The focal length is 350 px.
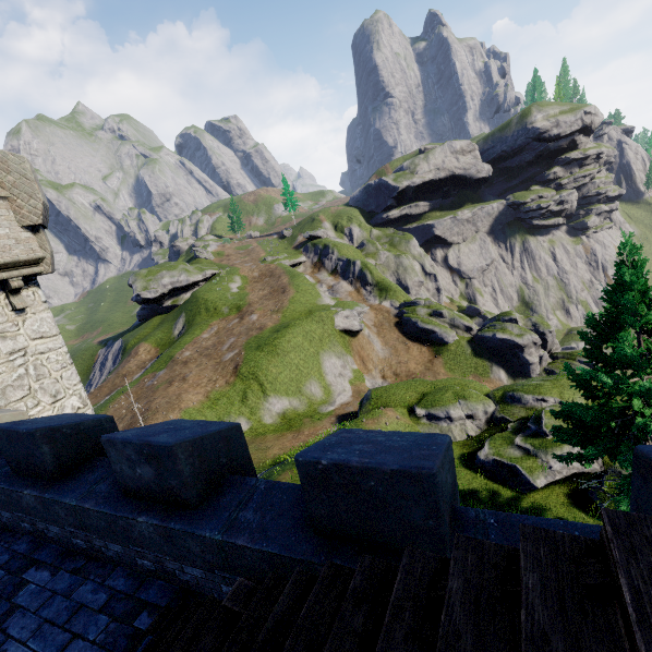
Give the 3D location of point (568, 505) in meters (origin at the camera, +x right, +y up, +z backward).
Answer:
(11.69, -8.65, -17.24)

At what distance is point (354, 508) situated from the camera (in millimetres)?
3354

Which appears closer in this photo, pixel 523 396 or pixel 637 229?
pixel 523 396

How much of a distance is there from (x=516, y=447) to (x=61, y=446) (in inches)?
818

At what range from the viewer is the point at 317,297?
45294 mm

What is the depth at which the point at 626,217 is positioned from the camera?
7776 centimetres

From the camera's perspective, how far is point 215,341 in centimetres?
3815

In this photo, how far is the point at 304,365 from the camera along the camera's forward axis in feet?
110

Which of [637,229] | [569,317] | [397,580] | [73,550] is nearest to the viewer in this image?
[397,580]

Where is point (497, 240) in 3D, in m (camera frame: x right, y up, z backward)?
(34.08, 17.08, -70.19)

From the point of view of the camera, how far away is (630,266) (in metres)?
11.5

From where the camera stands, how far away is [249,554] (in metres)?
3.76

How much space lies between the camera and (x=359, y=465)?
317 cm

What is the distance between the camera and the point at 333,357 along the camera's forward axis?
35688 millimetres

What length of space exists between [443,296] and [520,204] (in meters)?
26.1

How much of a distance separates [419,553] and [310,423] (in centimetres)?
2790

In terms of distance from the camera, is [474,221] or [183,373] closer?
[183,373]

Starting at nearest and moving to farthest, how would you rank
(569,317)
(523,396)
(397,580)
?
1. (397,580)
2. (523,396)
3. (569,317)

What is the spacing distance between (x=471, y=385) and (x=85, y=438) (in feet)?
83.8

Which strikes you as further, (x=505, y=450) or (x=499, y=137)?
(x=499, y=137)

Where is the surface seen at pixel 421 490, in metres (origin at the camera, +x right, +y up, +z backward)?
(0.81, -1.39, -3.00)

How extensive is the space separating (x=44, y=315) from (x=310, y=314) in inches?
1205

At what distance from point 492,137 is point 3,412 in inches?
3353
